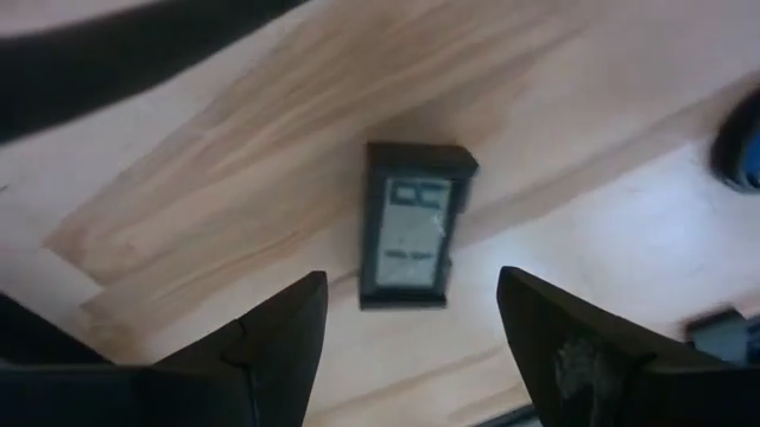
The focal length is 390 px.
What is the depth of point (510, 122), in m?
0.133
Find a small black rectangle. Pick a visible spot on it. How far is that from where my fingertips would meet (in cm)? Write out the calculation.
Where the fingertips would meet: at (418, 284), depth ≈ 11.0 cm
Small black rectangle: at (409, 225), depth ≈ 13.2 cm
Forward = object depth − fingertip depth = 13.2 − 11.0 = 2.2 cm
Right of the fingertips ≈ -0.1 cm
Down from the fingertips ≈ -1.6 cm
Distance = √(forward² + right² + down²) = √(2.2² + (-0.1)² + (-1.6)²) = 2.7 cm
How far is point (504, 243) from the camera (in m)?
0.163
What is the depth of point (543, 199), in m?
0.153
